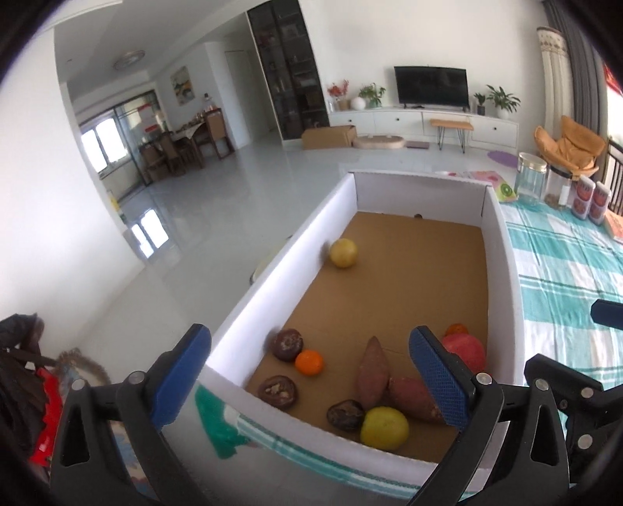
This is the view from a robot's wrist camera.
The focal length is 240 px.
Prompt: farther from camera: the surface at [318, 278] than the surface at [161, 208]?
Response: No.

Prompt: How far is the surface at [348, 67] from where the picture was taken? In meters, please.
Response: 2.24

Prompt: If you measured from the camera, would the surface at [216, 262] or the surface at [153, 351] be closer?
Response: surface at [153, 351]

